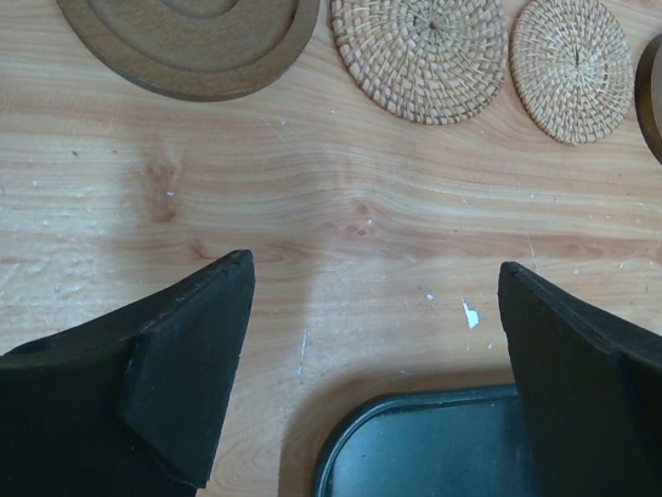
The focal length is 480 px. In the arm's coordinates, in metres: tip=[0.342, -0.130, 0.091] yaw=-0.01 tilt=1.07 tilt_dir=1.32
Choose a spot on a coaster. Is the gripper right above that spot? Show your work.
Coaster: at (419, 23)
Going straight down, the gripper lands at: (307, 269)
Gap right in the picture ≈ 0.051 m
Gap up in the picture ≈ 0.130 m
Picture right, in the arm's axes = (cos(yaw), sin(yaw)) = (cos(-0.01), sin(-0.01)) = (1.000, -0.010)
Picture up, in the arm's axes = (-sin(yaw), cos(yaw)) = (0.010, 1.000)
Move = gap right × picture right + gap up × picture up = 0.051 × (1.000, -0.010) + 0.130 × (0.010, 1.000) = (0.052, 0.129) m
New position = tip + move = (0.342, -0.130) + (0.052, 0.129) = (0.394, -0.001) m
Distance to move = √(0.052² + 0.129²) = 0.139 m
Lined up (within 0.02 m)? 0.139 ≥ 0.02, so no
